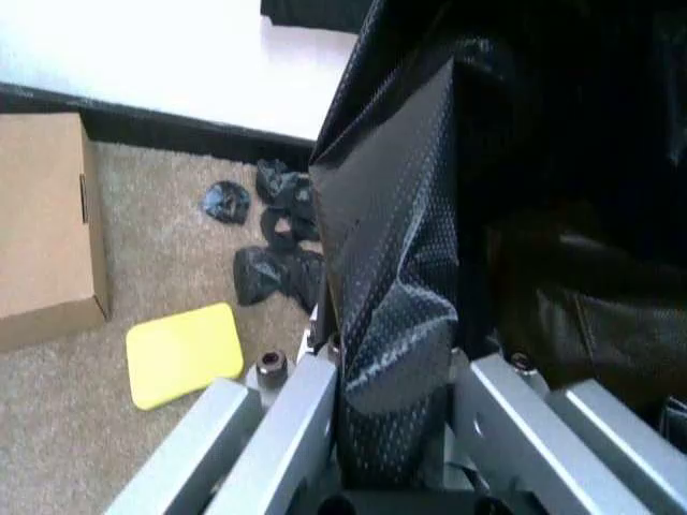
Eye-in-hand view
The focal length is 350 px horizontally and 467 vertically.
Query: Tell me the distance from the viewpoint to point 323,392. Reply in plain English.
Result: The depth is 0.078 metres.
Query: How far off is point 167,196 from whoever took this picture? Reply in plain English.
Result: Point 167,196 sits about 0.468 metres away.
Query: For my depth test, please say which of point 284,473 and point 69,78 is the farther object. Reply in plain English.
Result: point 69,78
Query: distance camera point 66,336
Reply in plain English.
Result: It's about 0.367 metres away.
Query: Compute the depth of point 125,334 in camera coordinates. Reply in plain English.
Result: Close to 0.390 metres.
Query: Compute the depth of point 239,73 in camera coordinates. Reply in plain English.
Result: About 0.428 metres from the camera.
